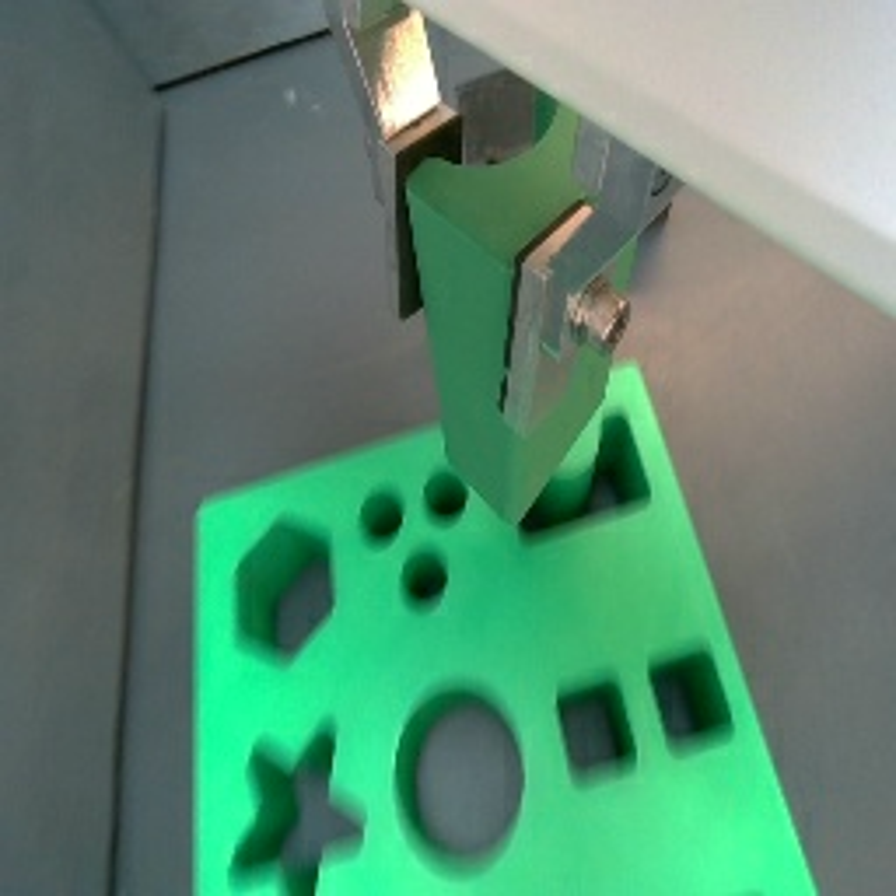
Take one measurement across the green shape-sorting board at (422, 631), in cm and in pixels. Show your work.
Real size ≈ 23.3 cm
Opposite edges: (197, 631), (726, 631)
Apparent size = 726 - 197 = 529 px
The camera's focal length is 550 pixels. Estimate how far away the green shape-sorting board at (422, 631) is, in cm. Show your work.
Depth = focal length · real size / apparent size = 550 · 23.3 / 529 = 24.2 cm
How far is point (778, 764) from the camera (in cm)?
24.9
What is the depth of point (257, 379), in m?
0.361
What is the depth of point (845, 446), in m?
0.294
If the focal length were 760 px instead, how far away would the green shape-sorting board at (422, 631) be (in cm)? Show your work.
Depth = focal length · real size / apparent size = 760 · 23.3 / 529 = 33.5 cm
